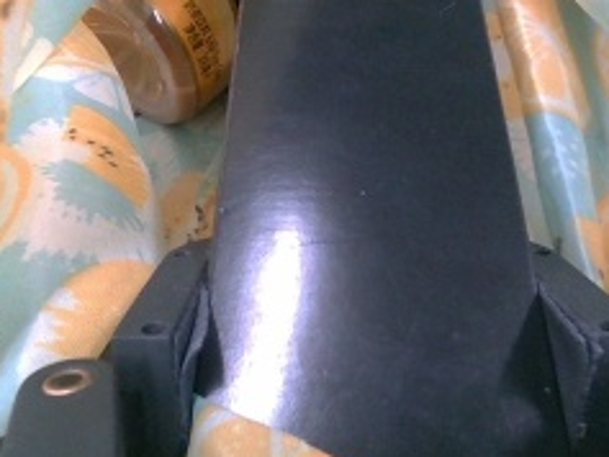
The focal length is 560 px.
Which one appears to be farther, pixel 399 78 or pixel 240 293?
pixel 399 78

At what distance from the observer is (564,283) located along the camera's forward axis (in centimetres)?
8.5

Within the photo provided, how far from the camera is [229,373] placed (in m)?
0.08

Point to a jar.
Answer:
(158, 44)

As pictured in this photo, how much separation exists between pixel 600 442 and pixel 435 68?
70 mm

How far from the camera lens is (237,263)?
8.7cm

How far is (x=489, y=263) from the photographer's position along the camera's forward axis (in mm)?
86

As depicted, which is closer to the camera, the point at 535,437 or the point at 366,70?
the point at 535,437

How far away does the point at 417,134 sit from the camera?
98 mm

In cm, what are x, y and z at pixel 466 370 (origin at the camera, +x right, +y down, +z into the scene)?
(2.3, 2.0, 7.8)

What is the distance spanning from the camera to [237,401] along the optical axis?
0.252 feet

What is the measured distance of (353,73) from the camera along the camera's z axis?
107 mm

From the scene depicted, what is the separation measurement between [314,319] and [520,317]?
0.03 metres

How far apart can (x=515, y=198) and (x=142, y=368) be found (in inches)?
2.49

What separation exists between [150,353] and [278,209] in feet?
0.10

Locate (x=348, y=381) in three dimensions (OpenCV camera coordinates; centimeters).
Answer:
(0.6, 2.2, 7.8)

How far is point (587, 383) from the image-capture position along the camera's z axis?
0.233 feet
